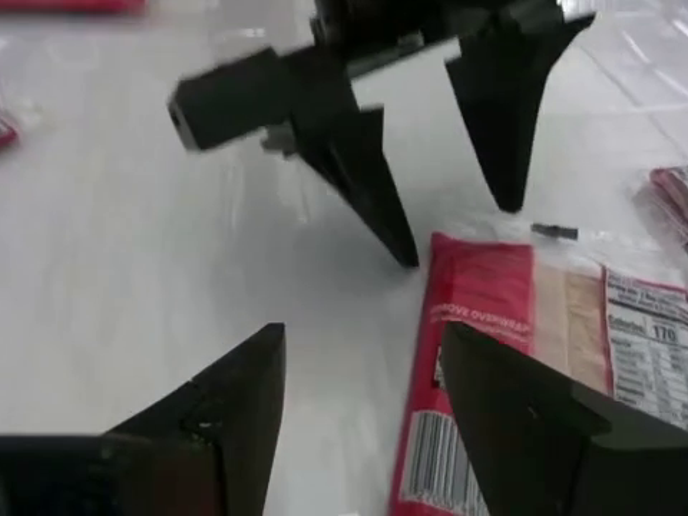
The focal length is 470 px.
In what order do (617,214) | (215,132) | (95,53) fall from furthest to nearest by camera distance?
(95,53), (617,214), (215,132)

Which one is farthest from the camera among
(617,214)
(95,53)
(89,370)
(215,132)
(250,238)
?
(95,53)

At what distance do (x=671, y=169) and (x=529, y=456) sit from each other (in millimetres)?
224

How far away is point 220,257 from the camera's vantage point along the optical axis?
192mm

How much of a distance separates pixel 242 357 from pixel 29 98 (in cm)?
24.3

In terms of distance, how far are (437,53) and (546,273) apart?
175 mm

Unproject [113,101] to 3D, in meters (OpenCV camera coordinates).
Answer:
(-0.126, -0.086, 0.246)

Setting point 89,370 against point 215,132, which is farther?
point 89,370

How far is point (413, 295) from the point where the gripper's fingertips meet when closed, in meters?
0.085

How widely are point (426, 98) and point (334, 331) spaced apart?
0.533 feet

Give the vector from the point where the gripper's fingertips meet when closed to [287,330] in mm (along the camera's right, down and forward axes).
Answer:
(-26, 8, 66)

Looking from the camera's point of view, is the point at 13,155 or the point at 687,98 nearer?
the point at 13,155

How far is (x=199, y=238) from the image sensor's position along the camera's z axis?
7.75 inches

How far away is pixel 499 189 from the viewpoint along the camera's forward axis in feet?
0.687

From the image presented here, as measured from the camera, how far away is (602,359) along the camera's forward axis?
170 millimetres

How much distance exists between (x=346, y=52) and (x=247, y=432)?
133 millimetres

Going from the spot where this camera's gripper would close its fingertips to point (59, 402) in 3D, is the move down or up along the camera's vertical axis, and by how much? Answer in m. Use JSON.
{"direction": "down", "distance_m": 0.029}

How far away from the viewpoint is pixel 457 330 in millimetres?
100

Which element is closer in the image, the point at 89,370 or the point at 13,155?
the point at 89,370

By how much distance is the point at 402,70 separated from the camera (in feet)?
0.943

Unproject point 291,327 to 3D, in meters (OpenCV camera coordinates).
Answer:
(-0.020, 0.027, 0.176)

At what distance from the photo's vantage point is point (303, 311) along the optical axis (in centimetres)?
18.1

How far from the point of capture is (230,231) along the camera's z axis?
0.658ft

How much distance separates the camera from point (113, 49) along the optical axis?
0.274 metres

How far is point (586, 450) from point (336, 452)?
104mm

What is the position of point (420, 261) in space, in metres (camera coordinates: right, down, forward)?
(0.032, 0.002, 0.202)

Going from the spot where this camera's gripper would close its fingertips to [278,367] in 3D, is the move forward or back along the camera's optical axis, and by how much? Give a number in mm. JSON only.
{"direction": "back", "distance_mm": 21}
